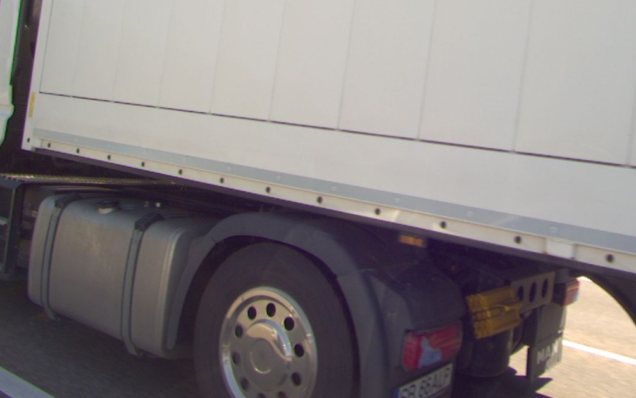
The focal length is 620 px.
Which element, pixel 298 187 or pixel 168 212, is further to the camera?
pixel 168 212

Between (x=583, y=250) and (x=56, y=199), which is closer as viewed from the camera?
(x=583, y=250)

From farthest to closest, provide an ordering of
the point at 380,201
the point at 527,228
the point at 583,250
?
the point at 380,201 → the point at 527,228 → the point at 583,250

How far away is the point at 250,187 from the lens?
115 inches

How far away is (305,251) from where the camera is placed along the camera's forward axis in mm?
3129

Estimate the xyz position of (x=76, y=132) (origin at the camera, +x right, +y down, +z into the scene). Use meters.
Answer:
(-1.42, -0.39, 4.02)

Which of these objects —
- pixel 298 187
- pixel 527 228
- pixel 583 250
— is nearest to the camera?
pixel 583 250

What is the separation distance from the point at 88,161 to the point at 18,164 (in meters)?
0.73

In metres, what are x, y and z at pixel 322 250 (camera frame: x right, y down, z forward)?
(0.03, 0.24, 3.18)

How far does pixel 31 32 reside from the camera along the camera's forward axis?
4.28 m

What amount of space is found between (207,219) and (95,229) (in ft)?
2.13

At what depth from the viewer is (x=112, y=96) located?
155 inches

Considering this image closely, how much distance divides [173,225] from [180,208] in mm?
546

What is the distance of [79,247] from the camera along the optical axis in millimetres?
3883

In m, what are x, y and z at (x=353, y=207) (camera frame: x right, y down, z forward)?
(0.15, 0.03, 2.54)

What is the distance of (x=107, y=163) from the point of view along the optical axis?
162 inches

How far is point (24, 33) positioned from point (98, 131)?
105cm

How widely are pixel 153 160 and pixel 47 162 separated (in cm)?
107

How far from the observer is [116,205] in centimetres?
404

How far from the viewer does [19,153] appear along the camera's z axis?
170 inches

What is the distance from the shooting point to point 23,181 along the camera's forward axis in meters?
4.19

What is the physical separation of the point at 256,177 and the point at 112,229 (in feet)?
3.99

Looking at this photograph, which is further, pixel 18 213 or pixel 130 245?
pixel 18 213
